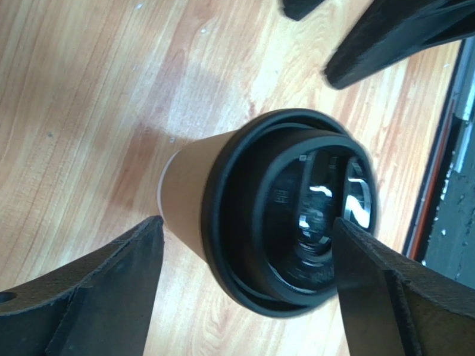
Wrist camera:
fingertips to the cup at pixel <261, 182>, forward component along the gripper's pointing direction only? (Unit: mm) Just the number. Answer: 5
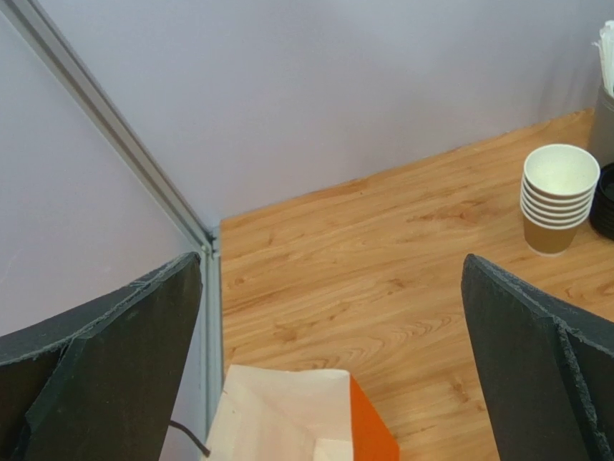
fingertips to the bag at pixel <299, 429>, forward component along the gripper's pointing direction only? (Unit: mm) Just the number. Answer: 55
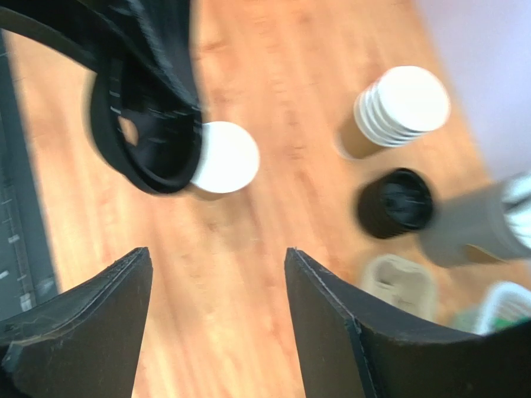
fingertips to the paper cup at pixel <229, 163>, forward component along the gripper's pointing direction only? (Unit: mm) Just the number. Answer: 247
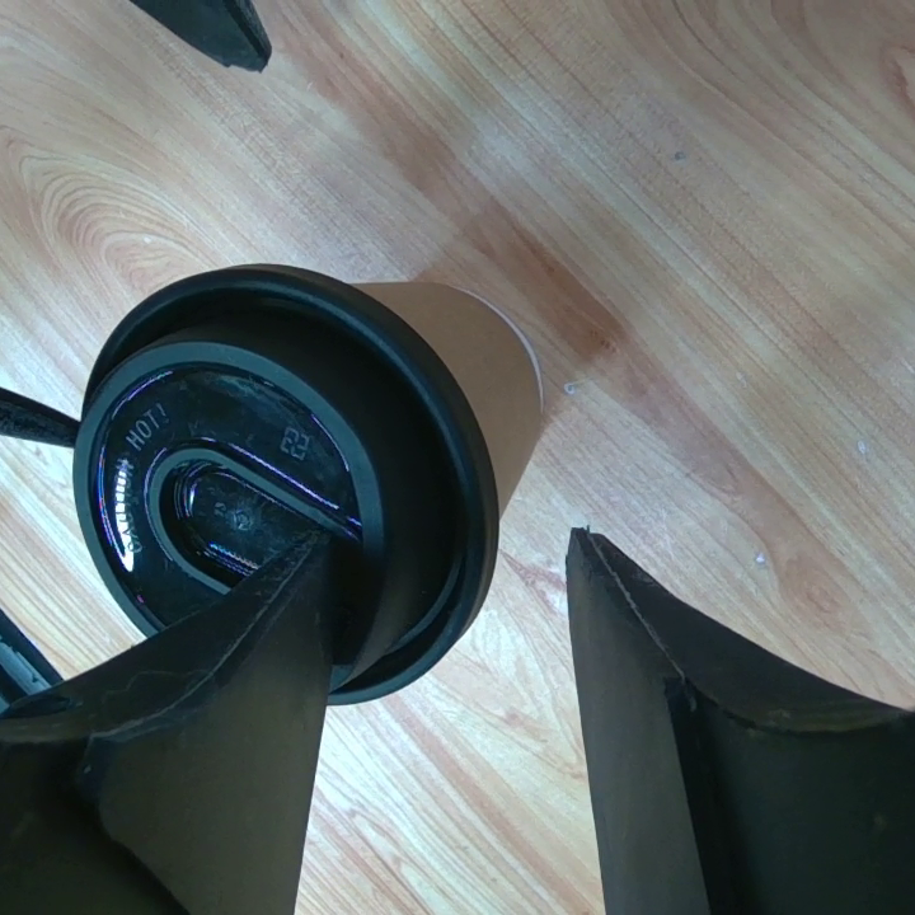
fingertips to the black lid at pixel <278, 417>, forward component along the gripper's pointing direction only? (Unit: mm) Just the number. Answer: 8
